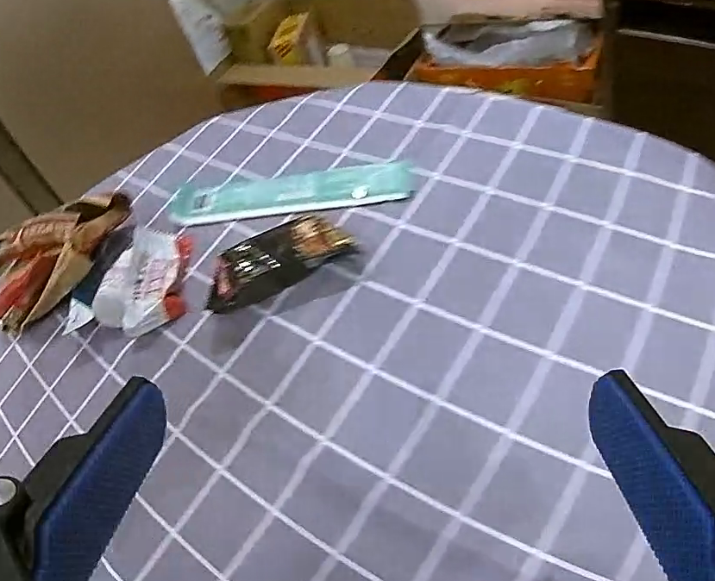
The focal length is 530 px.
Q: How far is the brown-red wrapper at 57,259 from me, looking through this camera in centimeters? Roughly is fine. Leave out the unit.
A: 28
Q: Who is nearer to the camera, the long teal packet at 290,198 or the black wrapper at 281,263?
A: black wrapper
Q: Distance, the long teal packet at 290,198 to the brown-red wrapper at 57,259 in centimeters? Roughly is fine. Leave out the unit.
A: 15
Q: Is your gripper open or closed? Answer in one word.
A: Open
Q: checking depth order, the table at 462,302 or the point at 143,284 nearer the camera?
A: table
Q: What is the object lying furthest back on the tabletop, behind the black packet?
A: It is a long, thin teal packet.
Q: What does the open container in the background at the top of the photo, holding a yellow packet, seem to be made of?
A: Brown cardboard
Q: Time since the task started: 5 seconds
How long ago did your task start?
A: Your task started 5 seconds ago.
